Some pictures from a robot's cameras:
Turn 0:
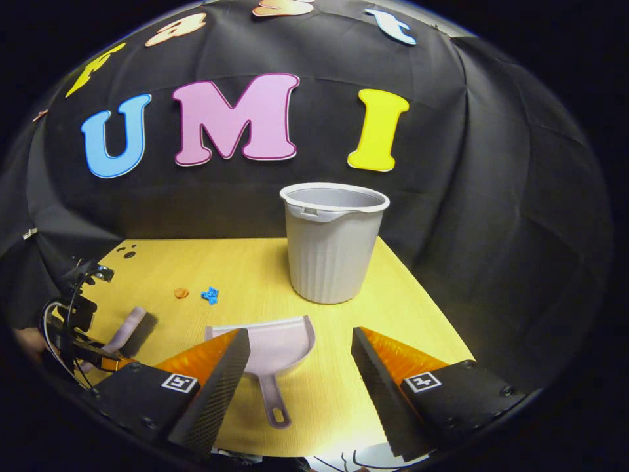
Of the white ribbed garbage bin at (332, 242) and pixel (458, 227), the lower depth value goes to the white ribbed garbage bin at (332, 242).
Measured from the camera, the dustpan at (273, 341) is 337 millimeters away.
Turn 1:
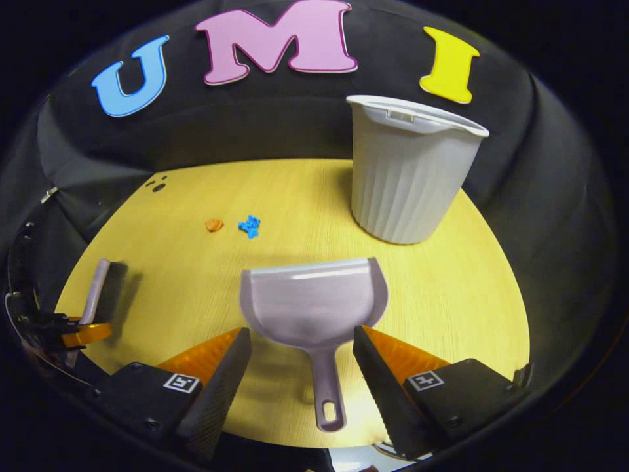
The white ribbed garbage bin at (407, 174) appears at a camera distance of 250 millimeters.
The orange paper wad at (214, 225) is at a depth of 380 millimeters.
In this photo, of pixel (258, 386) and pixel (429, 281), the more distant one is pixel (429, 281).
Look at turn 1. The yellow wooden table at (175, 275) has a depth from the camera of 315 millimeters.
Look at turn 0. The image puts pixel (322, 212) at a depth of 339 millimeters.
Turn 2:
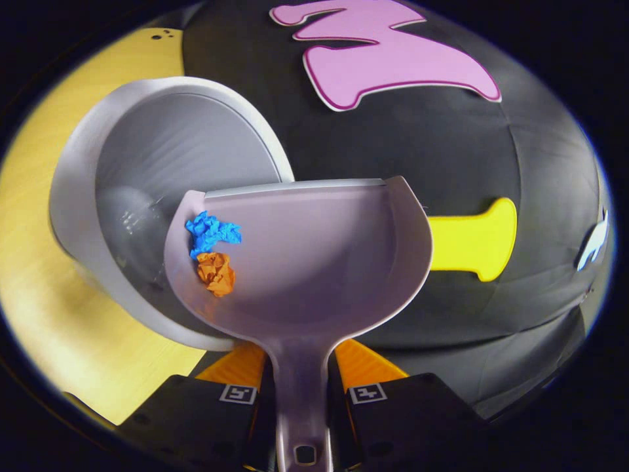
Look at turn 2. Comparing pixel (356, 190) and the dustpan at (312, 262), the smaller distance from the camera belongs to the dustpan at (312, 262).
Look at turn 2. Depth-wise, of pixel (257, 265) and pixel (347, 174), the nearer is pixel (257, 265).
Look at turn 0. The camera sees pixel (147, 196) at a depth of 552 millimeters.
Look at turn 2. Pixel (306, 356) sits 97 millimeters from the camera.
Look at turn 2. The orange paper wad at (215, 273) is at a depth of 147 millimeters.
